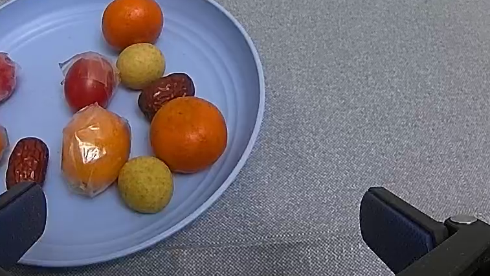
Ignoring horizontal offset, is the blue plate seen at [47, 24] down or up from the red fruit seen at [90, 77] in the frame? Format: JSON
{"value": "up"}
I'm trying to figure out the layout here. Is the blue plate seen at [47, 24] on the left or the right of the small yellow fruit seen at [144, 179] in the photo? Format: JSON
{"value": "left"}
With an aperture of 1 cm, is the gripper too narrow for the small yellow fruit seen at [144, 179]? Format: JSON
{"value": true}
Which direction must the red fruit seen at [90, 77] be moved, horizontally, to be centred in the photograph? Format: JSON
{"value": "right"}
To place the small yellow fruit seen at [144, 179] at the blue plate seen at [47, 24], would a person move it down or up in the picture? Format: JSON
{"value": "up"}
